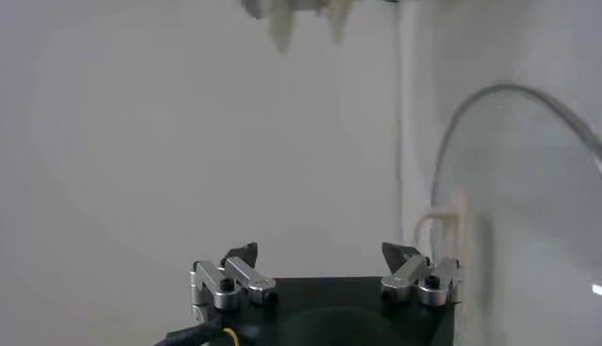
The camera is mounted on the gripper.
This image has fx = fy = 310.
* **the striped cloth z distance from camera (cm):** striped cloth not visible
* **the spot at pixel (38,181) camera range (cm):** 69.3
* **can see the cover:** Y
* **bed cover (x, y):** not found
